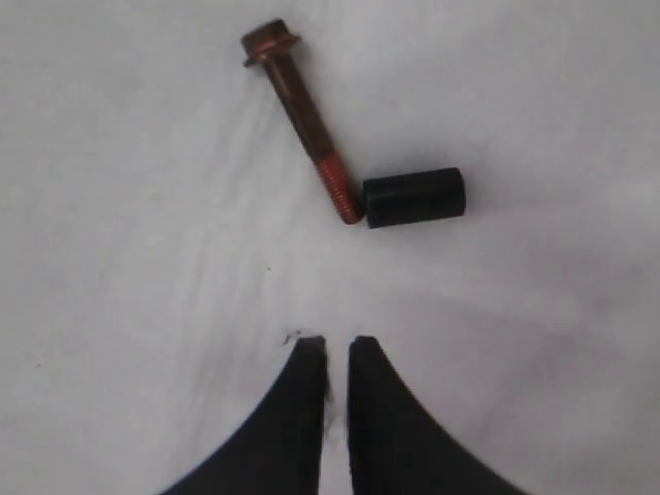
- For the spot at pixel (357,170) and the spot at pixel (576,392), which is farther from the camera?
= spot at pixel (576,392)
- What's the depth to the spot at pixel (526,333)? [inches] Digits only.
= 9
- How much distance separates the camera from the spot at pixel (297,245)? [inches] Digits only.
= 8
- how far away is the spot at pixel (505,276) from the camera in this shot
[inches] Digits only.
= 8
